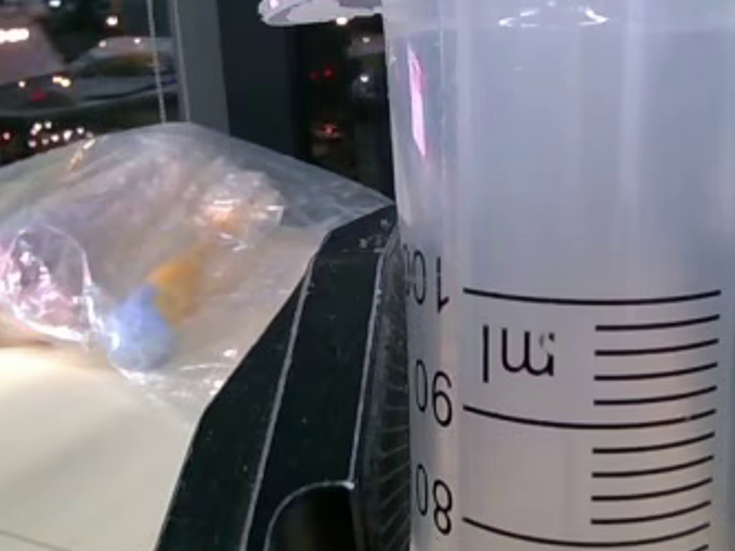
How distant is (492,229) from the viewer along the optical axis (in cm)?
7.2

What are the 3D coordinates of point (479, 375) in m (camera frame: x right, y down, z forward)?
(0.010, 0.008, 0.075)

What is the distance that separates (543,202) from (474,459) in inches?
0.91

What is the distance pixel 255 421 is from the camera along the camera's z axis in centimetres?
6.9

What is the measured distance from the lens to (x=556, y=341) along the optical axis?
7.1 centimetres

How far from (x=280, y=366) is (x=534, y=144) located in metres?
0.028

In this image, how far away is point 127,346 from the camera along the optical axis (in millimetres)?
437

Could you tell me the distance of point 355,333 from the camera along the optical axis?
2.99 inches

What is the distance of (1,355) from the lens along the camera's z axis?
52.7 cm

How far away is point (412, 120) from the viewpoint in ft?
0.252

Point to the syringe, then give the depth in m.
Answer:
(578, 390), 0.072 m

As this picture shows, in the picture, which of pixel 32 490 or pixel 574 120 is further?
pixel 32 490

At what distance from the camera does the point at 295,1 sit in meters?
0.085

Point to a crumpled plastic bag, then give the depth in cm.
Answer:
(71, 246), 46.8 cm

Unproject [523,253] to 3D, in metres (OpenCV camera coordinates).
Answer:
(0.013, -0.002, 0.071)

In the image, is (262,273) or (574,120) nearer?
(574,120)
